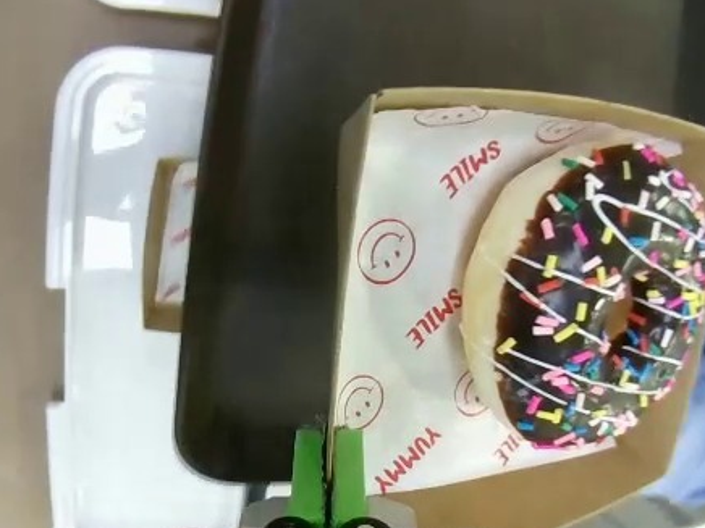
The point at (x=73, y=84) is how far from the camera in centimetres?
36.7 centimeters
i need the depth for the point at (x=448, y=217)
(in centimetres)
17.5 centimeters
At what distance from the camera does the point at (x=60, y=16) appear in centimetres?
37.4 centimeters
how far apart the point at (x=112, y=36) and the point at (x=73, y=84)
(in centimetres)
5.3 centimeters
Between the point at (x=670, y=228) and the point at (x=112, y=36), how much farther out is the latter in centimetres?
22.3 centimeters
